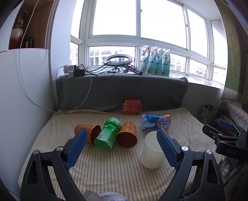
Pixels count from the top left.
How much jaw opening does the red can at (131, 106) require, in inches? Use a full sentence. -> To fit around the red can at (131, 106), the fingers should spread 3.8 in.
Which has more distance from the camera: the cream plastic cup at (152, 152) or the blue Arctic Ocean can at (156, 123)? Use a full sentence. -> When the blue Arctic Ocean can at (156, 123) and the cream plastic cup at (152, 152) are compared by camera distance, the farther is the blue Arctic Ocean can.
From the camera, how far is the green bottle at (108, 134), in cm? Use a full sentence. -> Along the camera's viewing axis, the green bottle at (108, 134) is 28.4 cm out.
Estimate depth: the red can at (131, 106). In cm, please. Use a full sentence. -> The camera sees the red can at (131, 106) at a depth of 48.2 cm.
